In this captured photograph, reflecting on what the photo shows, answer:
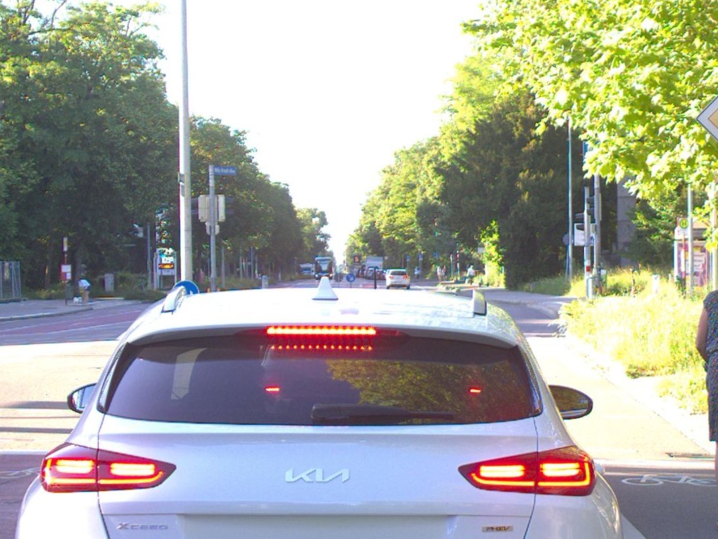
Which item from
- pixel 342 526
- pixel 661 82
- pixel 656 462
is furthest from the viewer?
pixel 661 82

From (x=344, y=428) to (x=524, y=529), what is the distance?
0.56 meters

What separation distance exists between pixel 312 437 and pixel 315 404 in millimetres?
120

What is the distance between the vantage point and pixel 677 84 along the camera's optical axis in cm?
2344

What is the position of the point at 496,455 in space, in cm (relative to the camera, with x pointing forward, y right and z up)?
(619, 38, -50)

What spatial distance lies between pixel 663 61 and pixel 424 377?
59.2 feet

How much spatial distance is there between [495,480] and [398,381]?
0.38 meters

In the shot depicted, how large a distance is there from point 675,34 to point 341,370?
18.4 metres

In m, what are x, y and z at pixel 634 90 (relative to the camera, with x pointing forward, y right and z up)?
(24.06, 2.92, 1.88)

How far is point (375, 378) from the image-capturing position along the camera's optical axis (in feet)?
21.2

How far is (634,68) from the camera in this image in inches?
944

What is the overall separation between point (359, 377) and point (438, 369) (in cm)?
26

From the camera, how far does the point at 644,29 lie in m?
26.9

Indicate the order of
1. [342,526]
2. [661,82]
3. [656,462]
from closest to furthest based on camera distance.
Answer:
[342,526]
[656,462]
[661,82]

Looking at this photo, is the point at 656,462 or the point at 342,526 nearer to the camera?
the point at 342,526

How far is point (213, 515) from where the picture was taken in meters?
6.13

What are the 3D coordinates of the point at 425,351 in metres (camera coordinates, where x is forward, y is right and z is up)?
(6.62, 0.19, -0.24)

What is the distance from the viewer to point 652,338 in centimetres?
3368

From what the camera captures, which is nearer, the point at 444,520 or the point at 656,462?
the point at 444,520

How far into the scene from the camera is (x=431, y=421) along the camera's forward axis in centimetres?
619

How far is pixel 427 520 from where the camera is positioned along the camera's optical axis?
6070mm

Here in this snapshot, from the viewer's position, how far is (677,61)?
24.1m

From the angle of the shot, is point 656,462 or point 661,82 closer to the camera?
point 656,462
